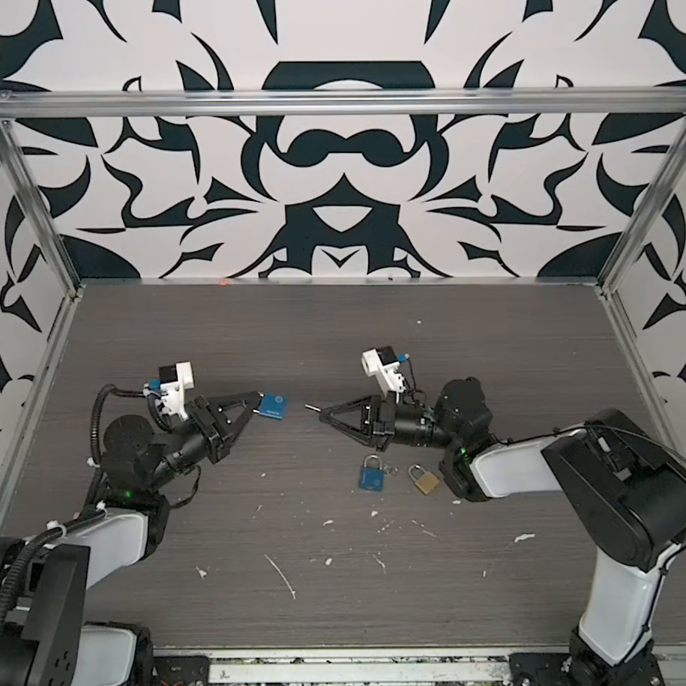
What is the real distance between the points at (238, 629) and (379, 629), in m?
0.201
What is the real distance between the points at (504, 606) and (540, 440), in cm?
34.6
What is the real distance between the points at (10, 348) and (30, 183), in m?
0.313
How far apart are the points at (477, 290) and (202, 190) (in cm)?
62.7
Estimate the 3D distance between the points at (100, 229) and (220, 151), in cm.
32.6
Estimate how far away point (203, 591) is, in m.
0.847
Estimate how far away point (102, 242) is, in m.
1.215
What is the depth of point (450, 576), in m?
0.855
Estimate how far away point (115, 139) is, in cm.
102.4
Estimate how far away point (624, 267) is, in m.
1.225
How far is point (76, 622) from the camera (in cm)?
47.3
